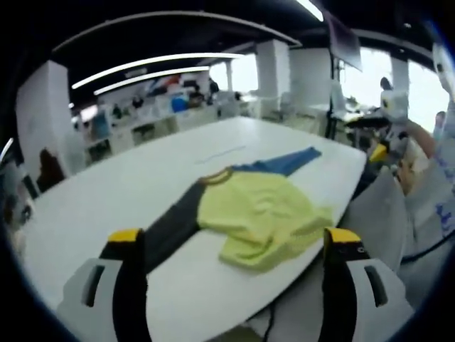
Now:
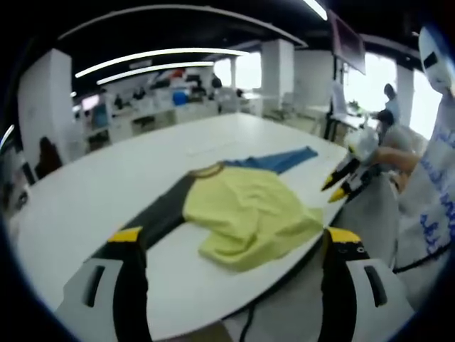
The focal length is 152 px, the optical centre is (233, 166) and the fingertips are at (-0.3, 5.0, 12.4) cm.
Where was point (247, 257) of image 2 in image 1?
[266, 258]
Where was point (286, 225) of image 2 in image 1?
[299, 225]
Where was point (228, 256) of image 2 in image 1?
[248, 259]
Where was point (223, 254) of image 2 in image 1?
[242, 257]
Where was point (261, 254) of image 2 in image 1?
[279, 254]
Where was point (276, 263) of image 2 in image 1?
[293, 262]
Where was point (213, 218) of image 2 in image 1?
[228, 224]
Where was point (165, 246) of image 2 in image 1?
[183, 254]
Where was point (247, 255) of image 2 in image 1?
[266, 256]
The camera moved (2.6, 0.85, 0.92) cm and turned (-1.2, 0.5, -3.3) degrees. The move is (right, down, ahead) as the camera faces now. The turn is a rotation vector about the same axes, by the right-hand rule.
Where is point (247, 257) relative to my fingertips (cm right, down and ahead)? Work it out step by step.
Match in image 1: (266, 258)
Lens distortion: too large to triangulate
Depth ~ 24.8 cm
Right of the camera ~ 2.8 cm
Down from the camera ~ 17.1 cm
Offset = (right, down, depth) - fingertips = (2.8, 17.1, 24.8) - (-0.3, 5.0, 12.4) = (3.1, 12.1, 12.4) cm
Between the fingers? no
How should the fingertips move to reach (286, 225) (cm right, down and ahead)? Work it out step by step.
Match in image 1: (299, 225)
Lens distortion: too large to triangulate
Depth ~ 30.6 cm
Right of the camera ~ 11.9 cm
Down from the camera ~ 13.1 cm
Offset = (right, down, depth) - fingertips = (11.9, 13.1, 30.6) - (-0.3, 5.0, 12.4) = (12.2, 8.1, 18.2) cm
Between the fingers? no
